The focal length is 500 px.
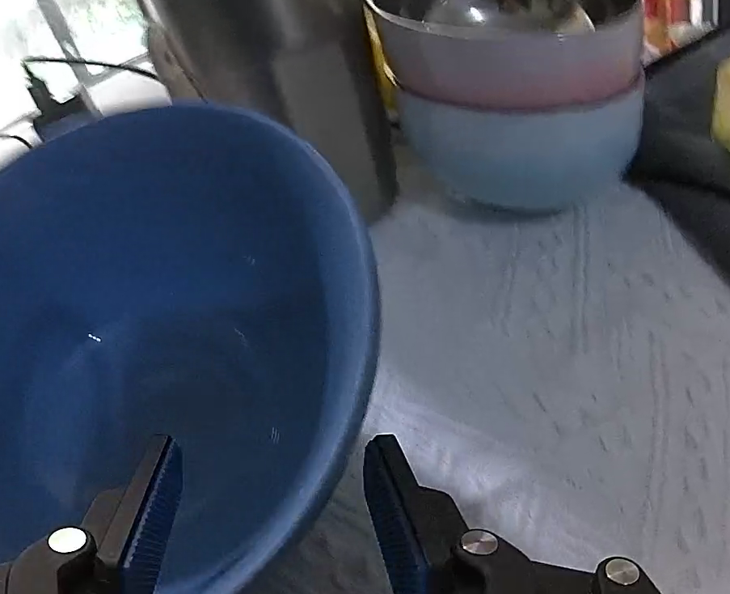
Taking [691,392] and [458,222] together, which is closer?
[691,392]

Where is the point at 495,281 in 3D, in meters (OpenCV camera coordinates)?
(0.055, -0.007, 0.203)

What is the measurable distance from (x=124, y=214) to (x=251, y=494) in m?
0.109

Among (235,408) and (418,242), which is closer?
(235,408)

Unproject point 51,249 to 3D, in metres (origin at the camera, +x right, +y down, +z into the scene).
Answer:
(-0.117, -0.019, 0.161)

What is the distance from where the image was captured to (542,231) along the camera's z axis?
0.217 meters

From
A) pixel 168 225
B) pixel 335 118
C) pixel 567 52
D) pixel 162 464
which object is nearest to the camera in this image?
pixel 162 464

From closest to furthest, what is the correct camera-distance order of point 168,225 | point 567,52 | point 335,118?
1. point 567,52
2. point 168,225
3. point 335,118

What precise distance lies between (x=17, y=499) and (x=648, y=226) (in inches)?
11.05

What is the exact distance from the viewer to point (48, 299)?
0.538 feet

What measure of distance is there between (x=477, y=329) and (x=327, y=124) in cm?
10.2

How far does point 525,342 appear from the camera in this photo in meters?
0.179

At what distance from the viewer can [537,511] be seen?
0.135 m

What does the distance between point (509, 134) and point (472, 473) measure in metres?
0.118

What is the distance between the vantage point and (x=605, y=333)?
17.4cm

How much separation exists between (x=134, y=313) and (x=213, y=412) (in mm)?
53

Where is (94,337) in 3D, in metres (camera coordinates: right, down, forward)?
(-0.107, 0.016, 0.176)

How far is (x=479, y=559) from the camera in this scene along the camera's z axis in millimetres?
75

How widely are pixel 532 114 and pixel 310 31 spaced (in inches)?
3.42

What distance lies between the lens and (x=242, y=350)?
0.168m

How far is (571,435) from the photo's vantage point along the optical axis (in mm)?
150

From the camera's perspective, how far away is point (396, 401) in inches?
6.82

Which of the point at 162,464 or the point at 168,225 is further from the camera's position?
the point at 168,225
